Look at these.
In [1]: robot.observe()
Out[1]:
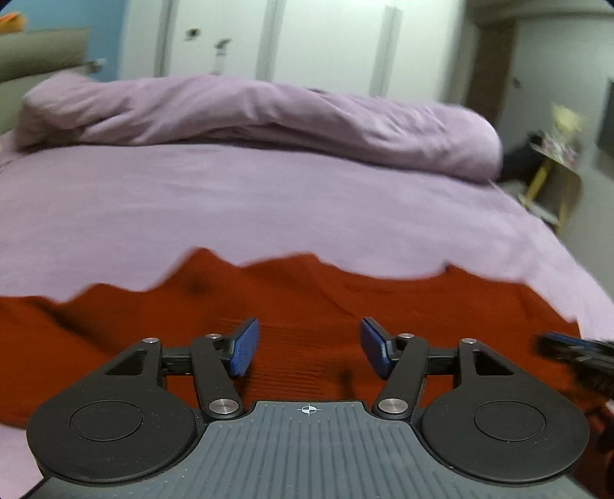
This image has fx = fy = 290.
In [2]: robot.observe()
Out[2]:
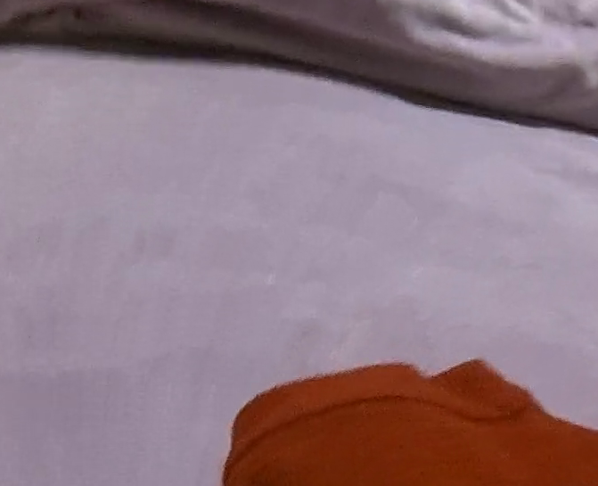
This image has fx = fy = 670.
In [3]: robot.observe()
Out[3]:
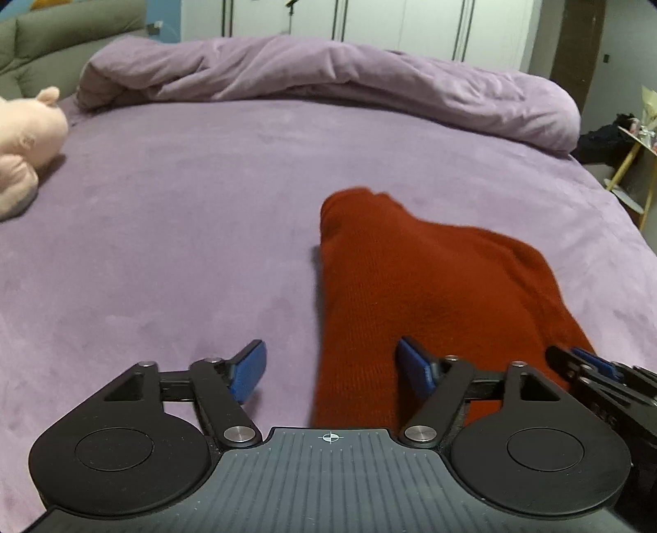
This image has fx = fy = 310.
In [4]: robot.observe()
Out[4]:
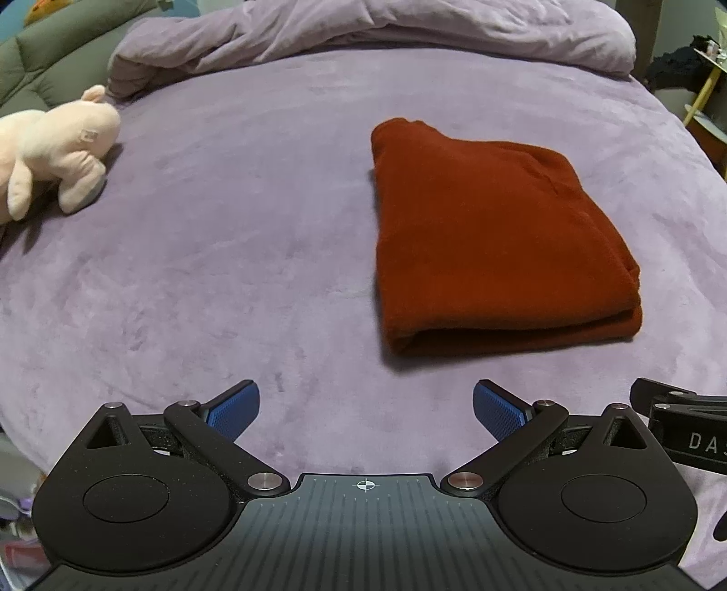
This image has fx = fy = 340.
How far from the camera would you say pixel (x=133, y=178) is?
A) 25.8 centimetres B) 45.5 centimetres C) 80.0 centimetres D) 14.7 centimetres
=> B
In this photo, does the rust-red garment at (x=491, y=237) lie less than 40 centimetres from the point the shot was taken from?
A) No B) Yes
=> B
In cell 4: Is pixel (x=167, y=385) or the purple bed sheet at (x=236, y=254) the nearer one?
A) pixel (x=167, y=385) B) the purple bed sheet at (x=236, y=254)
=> A
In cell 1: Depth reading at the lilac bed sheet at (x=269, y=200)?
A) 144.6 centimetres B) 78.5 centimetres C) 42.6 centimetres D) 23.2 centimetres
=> C
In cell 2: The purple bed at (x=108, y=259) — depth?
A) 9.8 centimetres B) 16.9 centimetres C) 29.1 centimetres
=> C
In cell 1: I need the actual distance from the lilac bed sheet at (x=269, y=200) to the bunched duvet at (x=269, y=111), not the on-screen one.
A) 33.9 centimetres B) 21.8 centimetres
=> A
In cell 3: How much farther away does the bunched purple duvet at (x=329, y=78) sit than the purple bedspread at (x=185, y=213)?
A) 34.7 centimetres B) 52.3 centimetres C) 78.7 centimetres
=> A
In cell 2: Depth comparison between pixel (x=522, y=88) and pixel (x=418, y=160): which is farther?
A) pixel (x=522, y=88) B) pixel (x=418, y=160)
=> A
